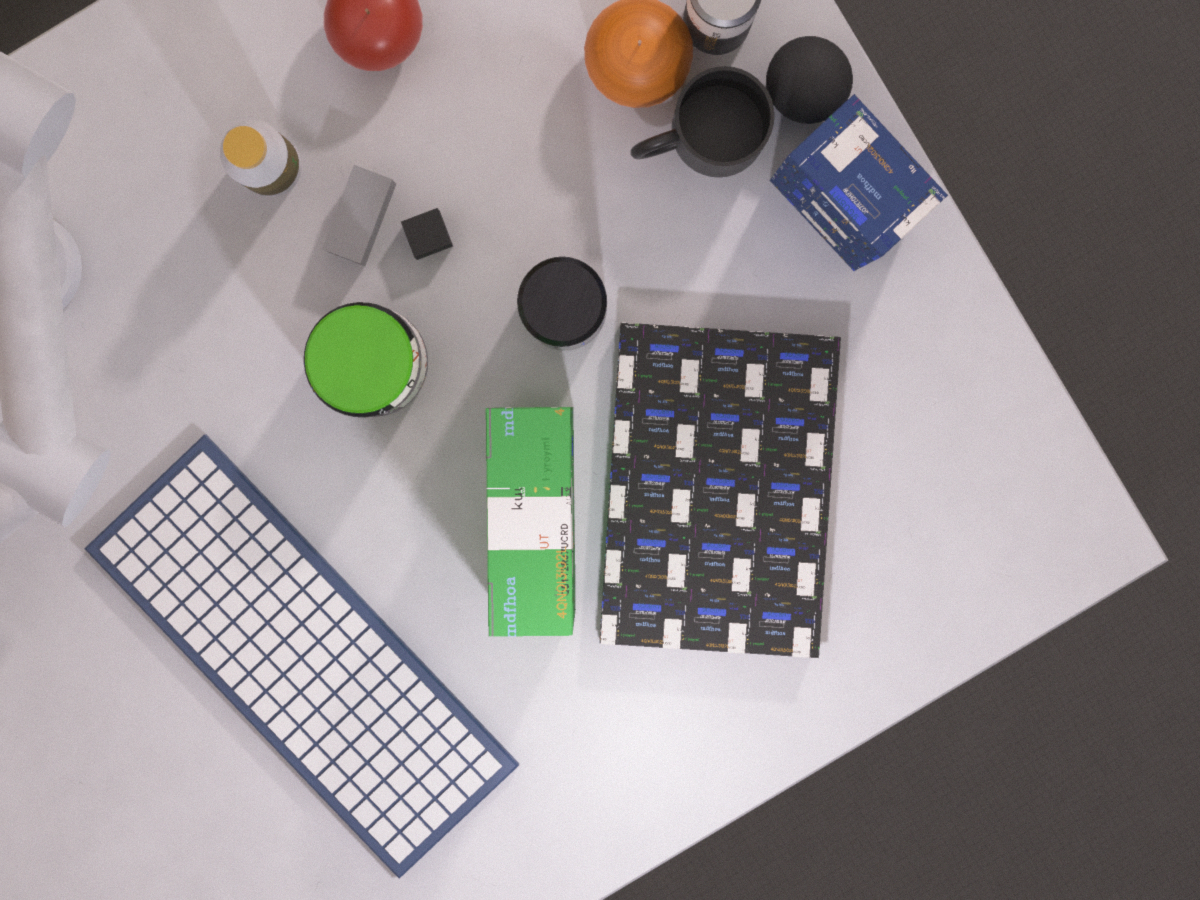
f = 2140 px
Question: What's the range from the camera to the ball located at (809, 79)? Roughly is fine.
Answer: It's 1.6 m away.

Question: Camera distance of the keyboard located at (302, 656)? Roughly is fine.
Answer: 1.7 m.

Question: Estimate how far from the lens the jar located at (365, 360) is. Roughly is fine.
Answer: I'd estimate 1.6 m.

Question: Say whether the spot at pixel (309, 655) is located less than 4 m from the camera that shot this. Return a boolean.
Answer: true

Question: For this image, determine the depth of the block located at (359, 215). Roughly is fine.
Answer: The block located at (359, 215) sits about 1.6 m away.

